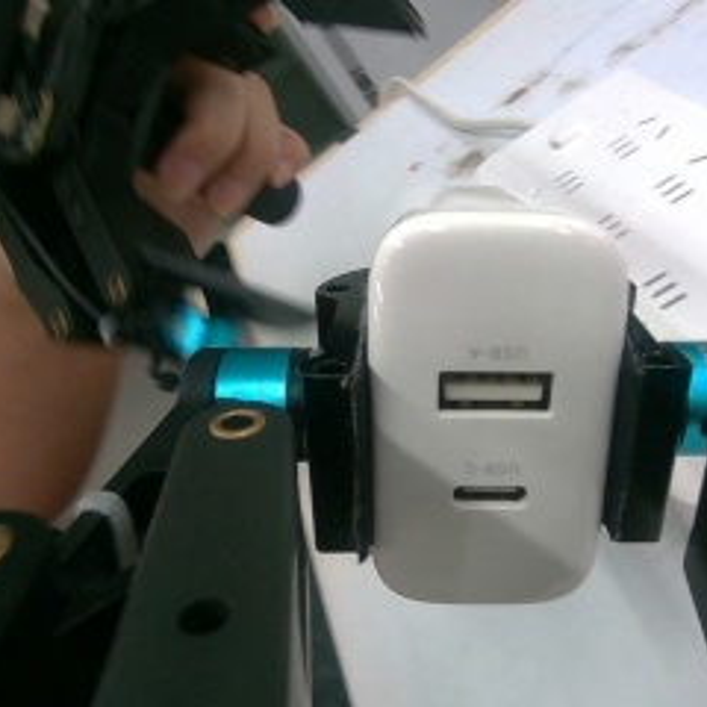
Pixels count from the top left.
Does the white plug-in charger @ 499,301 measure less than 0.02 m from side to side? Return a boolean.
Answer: false
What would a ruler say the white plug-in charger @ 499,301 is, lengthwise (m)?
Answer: about 0.059 m
